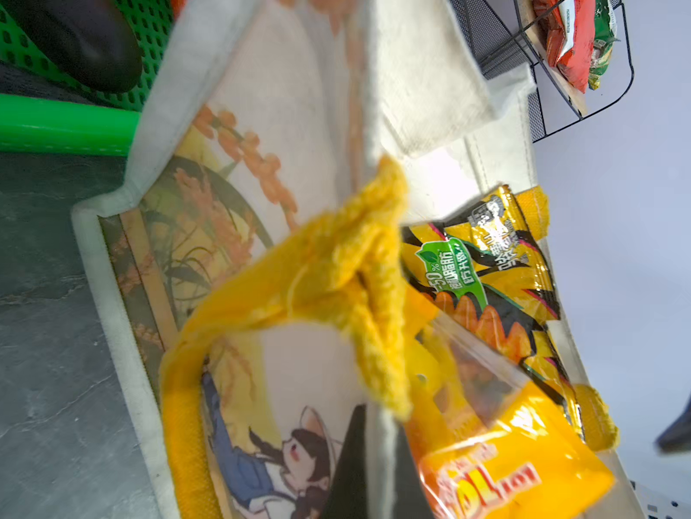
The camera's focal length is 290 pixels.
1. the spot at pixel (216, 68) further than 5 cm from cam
yes
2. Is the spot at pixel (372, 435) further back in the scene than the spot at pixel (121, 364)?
no
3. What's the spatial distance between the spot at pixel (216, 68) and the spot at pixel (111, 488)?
22.8 cm
